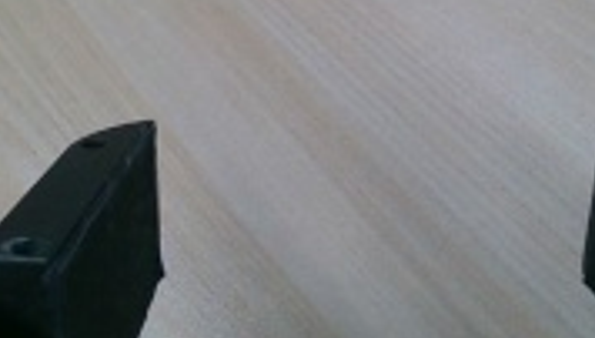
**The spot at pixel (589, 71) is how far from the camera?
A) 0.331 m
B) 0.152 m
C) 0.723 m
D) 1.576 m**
B

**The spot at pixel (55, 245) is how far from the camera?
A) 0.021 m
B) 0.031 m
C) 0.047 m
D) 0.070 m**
D

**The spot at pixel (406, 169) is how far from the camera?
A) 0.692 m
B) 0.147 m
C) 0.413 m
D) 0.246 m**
B

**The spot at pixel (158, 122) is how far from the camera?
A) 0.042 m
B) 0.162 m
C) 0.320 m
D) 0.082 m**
B

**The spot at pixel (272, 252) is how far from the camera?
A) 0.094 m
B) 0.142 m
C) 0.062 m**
B

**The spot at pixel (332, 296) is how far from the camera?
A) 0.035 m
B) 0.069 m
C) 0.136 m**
C

